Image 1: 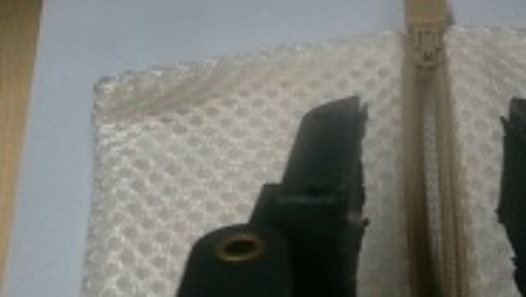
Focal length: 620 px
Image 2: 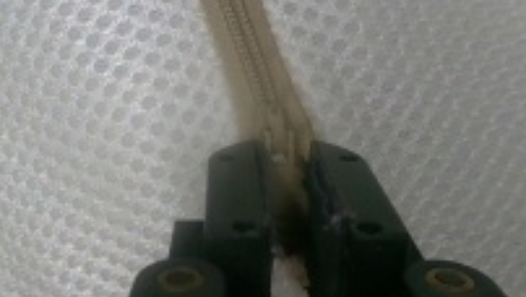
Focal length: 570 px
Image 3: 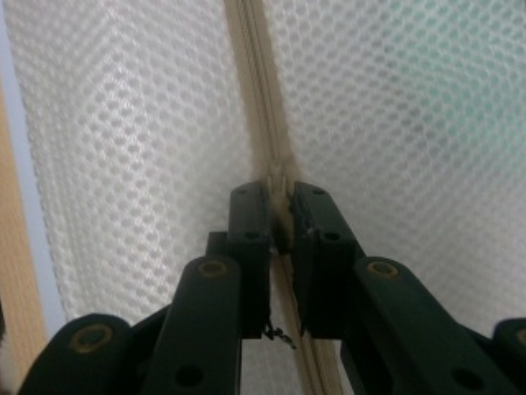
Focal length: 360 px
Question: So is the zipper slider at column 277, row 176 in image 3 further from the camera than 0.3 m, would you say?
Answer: no

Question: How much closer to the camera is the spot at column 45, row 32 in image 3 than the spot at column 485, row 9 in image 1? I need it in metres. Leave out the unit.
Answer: 0.025

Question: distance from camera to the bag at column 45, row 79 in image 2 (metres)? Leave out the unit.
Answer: 0.134

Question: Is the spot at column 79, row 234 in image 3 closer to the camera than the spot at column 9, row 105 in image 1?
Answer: yes

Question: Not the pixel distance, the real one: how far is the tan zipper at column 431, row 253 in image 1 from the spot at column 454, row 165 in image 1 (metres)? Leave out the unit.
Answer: 0.019

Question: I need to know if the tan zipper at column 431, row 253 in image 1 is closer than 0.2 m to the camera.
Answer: yes

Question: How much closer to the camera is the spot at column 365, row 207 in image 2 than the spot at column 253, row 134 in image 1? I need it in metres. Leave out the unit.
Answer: 0.054

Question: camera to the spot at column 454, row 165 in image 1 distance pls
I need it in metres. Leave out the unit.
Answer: 0.125

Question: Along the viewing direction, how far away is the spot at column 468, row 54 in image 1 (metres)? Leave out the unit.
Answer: 0.134

